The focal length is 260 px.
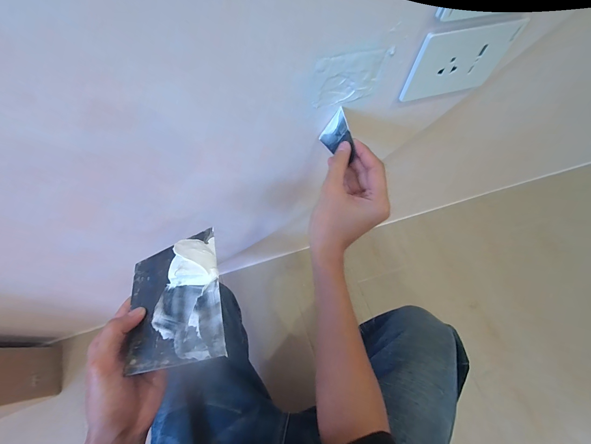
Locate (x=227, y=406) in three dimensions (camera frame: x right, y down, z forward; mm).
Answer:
(-107, 292, 406)

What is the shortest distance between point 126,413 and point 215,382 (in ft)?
0.713

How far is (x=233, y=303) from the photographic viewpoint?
0.574m

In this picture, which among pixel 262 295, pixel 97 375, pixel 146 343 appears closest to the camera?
pixel 97 375

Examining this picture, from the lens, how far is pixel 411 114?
0.359 meters

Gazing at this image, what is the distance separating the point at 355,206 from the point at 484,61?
0.755 ft

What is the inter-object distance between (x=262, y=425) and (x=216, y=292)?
0.273 metres

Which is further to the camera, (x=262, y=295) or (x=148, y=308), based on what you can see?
(x=262, y=295)

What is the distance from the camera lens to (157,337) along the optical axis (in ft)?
0.820

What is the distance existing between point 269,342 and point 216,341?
549mm

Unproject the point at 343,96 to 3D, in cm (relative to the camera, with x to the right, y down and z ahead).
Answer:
(5.4, -14.2, 29.2)

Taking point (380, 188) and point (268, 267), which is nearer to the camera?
point (380, 188)

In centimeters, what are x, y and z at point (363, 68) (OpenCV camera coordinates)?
(7.1, -15.8, 26.6)

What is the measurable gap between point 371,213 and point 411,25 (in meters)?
0.179

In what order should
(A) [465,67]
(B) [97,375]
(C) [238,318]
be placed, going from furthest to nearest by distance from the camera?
(C) [238,318] > (A) [465,67] > (B) [97,375]

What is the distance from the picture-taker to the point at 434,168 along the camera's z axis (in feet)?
1.799

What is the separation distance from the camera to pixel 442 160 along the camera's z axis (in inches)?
21.17

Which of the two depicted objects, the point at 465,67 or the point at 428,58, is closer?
the point at 428,58

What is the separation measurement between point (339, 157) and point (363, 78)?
3.44 inches

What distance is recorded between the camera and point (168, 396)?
410mm

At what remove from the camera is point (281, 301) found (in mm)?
765

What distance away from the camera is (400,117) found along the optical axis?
354 mm

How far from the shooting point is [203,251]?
0.287 metres
